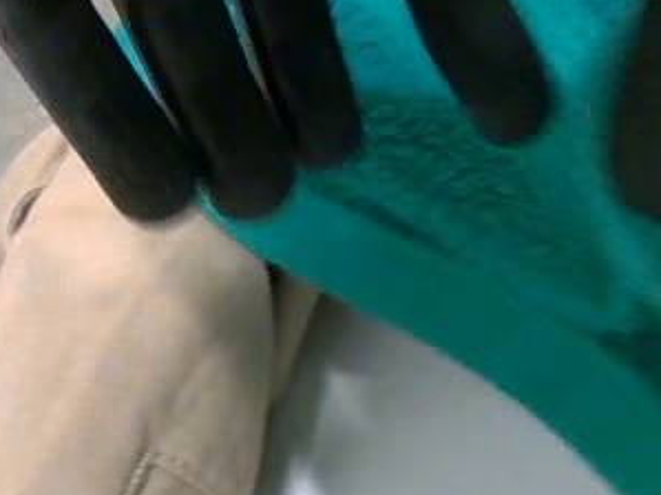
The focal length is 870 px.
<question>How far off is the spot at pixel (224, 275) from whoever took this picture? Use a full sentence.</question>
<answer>The spot at pixel (224, 275) is at a depth of 20 cm.</answer>
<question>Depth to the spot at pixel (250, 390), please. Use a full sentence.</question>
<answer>In this image, the depth of the spot at pixel (250, 390) is roughly 20 cm.</answer>
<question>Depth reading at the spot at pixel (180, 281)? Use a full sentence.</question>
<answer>The distance from the camera to the spot at pixel (180, 281) is 20 cm.</answer>
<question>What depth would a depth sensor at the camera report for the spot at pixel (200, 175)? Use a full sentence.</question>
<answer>Relative to the camera, the spot at pixel (200, 175) sits at a depth of 13 cm.</answer>
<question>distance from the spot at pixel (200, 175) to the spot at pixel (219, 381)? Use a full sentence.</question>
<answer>A straight line from the spot at pixel (200, 175) to the spot at pixel (219, 381) would be 7 cm long.</answer>
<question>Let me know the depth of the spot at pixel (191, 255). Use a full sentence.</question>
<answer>The spot at pixel (191, 255) appears at a camera distance of 20 cm.</answer>
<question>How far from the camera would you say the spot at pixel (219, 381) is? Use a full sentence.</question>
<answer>The estimated depth of the spot at pixel (219, 381) from the camera is 19 cm.</answer>
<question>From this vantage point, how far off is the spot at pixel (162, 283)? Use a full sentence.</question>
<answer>From the lens, the spot at pixel (162, 283) is about 20 cm away.</answer>
